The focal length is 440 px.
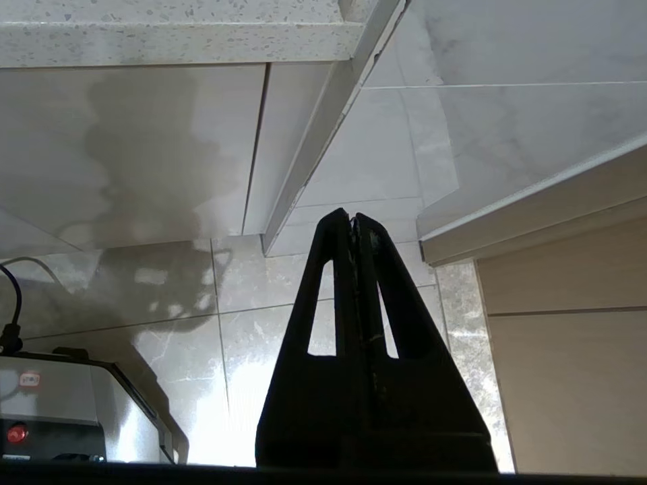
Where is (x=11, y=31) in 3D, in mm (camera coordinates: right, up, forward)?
(-163, 110, 221)

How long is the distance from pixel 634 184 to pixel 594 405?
0.48m

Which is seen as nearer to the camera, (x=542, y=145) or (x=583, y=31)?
(x=583, y=31)

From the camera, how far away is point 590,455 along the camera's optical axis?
0.84 m

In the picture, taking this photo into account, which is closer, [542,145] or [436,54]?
[436,54]

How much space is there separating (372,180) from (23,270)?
2.600ft

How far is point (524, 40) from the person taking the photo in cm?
27.6

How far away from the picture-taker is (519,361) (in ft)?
3.29

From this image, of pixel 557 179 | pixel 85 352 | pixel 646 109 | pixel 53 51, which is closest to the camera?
pixel 53 51

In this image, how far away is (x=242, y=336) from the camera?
0.99 metres

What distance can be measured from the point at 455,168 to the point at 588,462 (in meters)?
0.69

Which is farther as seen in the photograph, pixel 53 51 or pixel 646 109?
pixel 646 109

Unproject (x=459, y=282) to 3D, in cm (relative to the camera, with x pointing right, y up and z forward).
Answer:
(34.8, -10.3, 112.7)

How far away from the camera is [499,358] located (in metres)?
1.07

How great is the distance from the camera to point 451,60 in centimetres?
28.8

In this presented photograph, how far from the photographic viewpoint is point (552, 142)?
0.48 metres

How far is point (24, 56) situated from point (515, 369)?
1.07 m

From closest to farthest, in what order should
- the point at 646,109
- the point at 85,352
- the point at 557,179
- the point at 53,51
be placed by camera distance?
1. the point at 53,51
2. the point at 646,109
3. the point at 557,179
4. the point at 85,352

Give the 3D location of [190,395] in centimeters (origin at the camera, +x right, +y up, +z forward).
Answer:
(-29.6, -33.9, 95.6)

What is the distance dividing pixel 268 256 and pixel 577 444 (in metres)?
0.74

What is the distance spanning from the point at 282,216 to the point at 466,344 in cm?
68.5

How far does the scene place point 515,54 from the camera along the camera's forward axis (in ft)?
0.96

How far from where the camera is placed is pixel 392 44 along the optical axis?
0.25 meters
